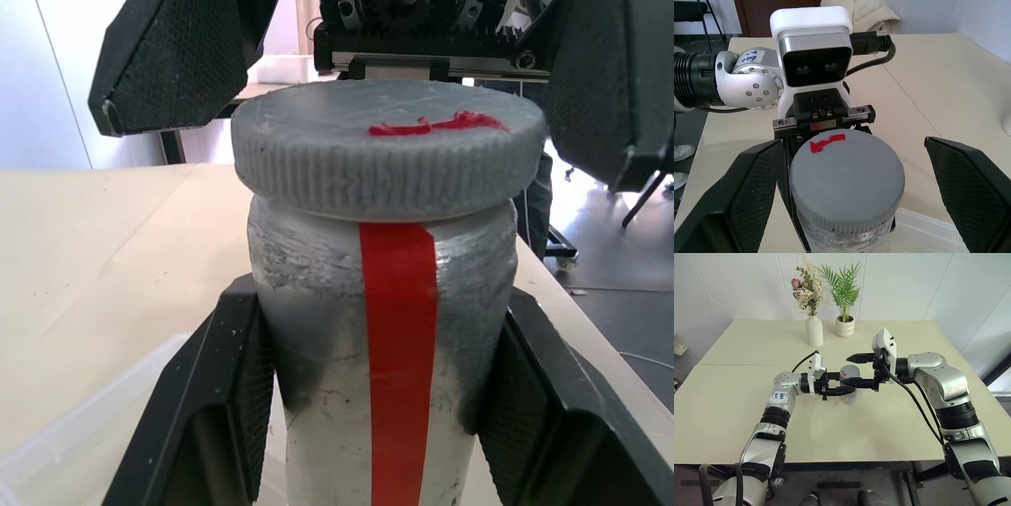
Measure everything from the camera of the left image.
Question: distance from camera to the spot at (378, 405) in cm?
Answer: 6.6

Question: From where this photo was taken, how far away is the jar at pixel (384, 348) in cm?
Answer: 6.1

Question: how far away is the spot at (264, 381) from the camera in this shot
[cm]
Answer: 7.5

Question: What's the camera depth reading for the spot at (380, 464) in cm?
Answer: 7.3

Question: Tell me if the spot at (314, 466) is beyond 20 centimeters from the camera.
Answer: No.

